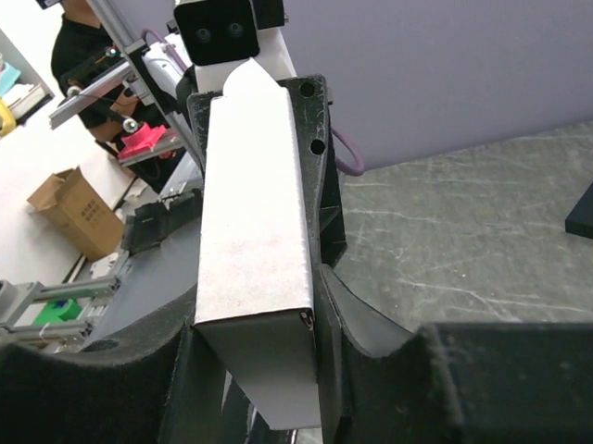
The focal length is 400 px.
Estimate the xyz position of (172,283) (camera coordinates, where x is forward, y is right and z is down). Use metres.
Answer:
(0.829, -0.257, 0.127)

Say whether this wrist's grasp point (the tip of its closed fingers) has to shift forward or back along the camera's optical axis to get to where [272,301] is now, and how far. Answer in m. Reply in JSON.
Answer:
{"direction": "back", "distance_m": 0.052}

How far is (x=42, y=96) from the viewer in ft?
9.382

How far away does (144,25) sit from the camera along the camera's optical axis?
26.99 inches

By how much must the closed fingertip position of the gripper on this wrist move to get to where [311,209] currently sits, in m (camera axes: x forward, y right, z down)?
(0.031, 0.015, -0.024)

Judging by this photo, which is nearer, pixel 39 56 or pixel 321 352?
pixel 321 352

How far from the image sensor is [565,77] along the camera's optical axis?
2.213 feet

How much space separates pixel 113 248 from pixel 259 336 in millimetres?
3007

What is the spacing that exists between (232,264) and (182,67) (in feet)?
1.316

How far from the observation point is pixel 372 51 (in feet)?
2.303

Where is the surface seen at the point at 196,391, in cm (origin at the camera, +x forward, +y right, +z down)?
(9.2, -2.3, 3.9)

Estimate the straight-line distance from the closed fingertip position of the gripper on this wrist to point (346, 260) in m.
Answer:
0.544

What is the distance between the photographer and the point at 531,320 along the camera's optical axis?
49.7 cm

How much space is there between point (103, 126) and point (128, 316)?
96.7 centimetres

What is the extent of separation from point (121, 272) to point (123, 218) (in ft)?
7.532

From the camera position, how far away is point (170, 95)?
52.5 cm

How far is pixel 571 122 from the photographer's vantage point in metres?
0.723

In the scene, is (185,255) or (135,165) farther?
(135,165)

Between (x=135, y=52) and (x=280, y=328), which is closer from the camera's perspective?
(x=280, y=328)

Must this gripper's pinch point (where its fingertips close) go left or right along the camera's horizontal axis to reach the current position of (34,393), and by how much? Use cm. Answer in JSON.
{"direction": "left", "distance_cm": 1.8}

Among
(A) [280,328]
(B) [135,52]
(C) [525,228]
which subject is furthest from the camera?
(C) [525,228]

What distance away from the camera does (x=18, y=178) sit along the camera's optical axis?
2.544 m

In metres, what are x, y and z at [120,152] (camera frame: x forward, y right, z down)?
(1.528, -0.675, -0.269)

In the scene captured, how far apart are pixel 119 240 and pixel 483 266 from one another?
9.162ft

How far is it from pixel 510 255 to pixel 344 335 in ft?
1.842

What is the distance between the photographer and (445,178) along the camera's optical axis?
0.733m

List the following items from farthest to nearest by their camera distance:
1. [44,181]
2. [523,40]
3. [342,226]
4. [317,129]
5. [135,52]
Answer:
1. [44,181]
2. [523,40]
3. [135,52]
4. [342,226]
5. [317,129]
